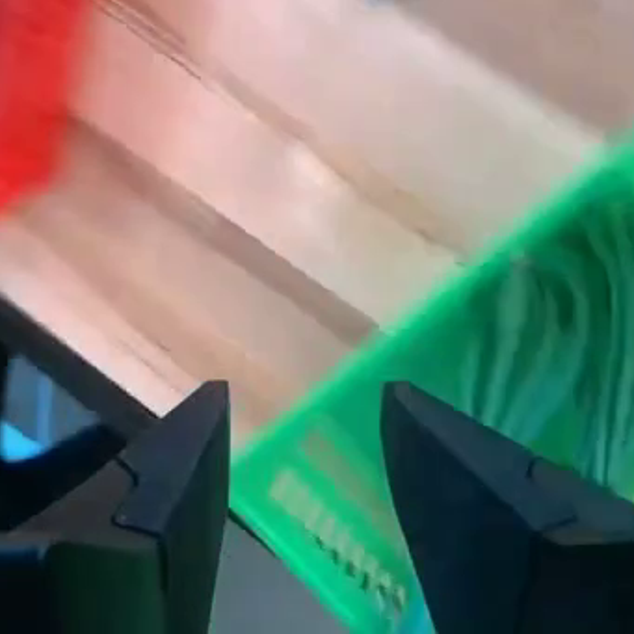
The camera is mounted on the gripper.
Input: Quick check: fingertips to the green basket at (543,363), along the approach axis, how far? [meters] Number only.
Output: 0.077
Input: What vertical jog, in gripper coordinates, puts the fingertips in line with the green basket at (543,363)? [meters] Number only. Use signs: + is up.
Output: -0.030
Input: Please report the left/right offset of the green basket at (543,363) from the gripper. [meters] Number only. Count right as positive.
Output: 0.081
